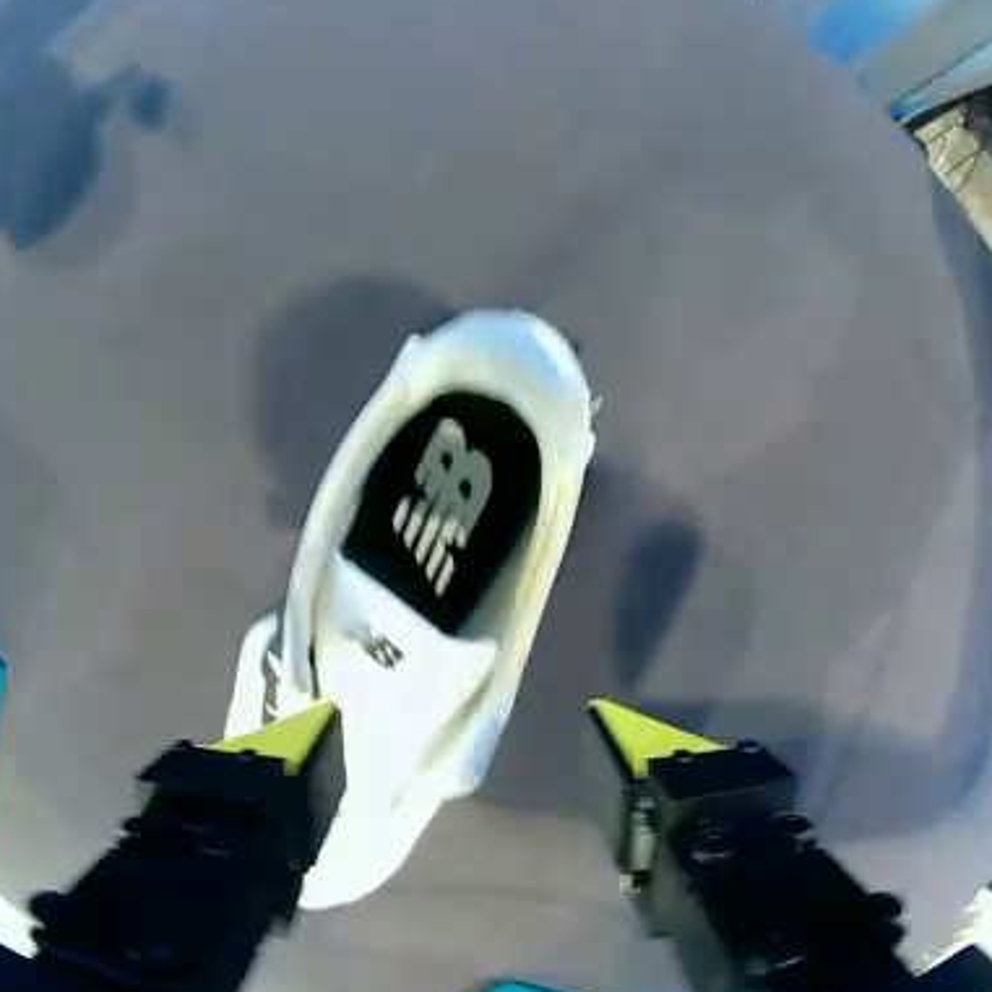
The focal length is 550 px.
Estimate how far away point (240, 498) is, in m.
0.245
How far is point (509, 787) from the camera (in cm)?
26.4
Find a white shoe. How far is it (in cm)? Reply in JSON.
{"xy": [436, 529], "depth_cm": 20.8}
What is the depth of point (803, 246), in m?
0.234
